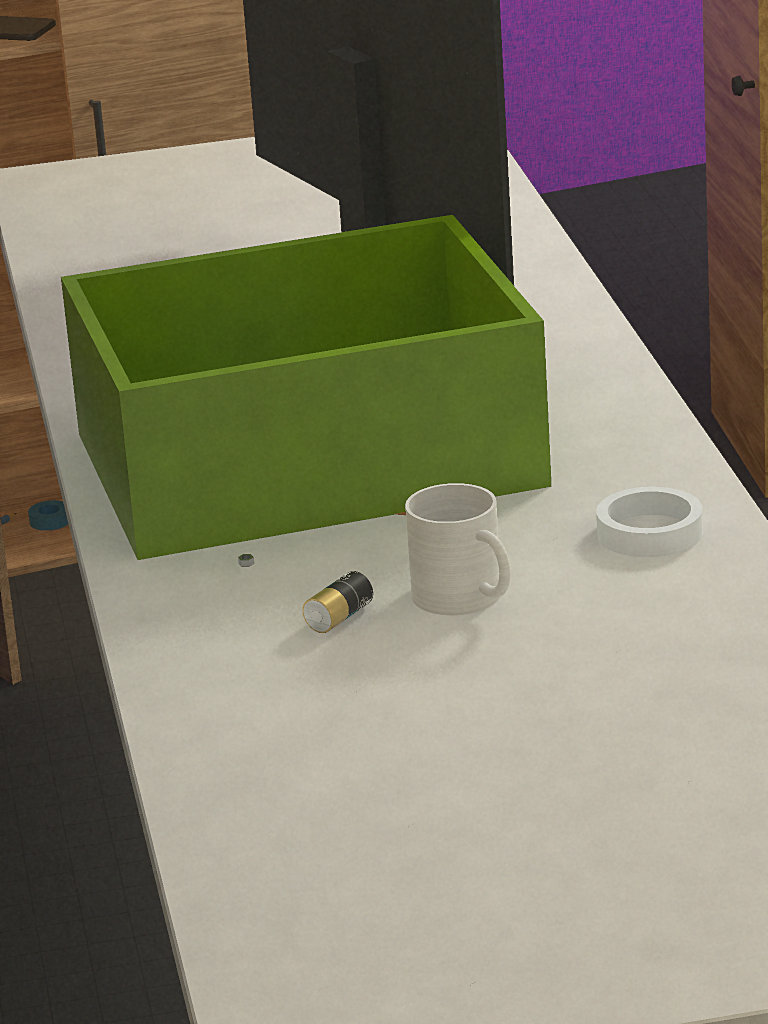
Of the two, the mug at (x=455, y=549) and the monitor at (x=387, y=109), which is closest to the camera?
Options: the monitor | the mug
the mug

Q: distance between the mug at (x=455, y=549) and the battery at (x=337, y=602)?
0.4 feet

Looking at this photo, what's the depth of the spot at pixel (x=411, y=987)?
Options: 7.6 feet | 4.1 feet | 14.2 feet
7.6 feet

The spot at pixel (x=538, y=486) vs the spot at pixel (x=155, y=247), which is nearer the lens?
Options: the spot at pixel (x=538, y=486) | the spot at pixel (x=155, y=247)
the spot at pixel (x=538, y=486)

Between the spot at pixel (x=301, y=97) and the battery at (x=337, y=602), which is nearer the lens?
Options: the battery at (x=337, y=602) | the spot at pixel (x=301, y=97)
the battery at (x=337, y=602)

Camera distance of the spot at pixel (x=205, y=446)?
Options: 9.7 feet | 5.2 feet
9.7 feet

